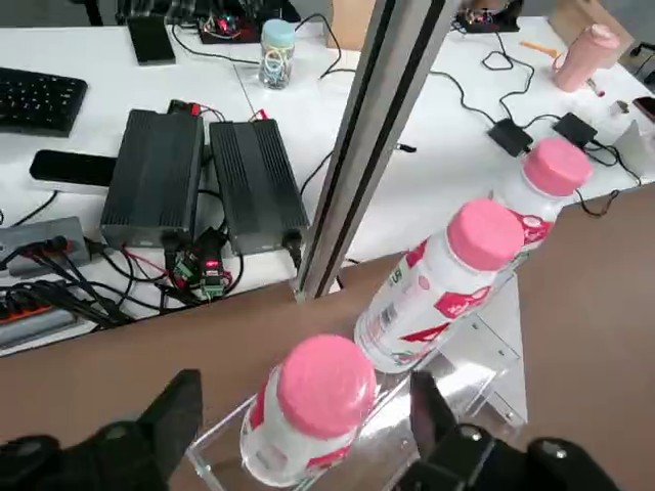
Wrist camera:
Still short of the metal post @ <358, 153> after the jaws advance 16 inches straight ahead? (Y/N)
N.
Relative to my fingertips, how far to the side is the metal post @ <358, 153>?
Right: 1.2 inches.
To have my jaws aim straight at the metal post @ <358, 153>, which way in my camera view: up or down?
Up.
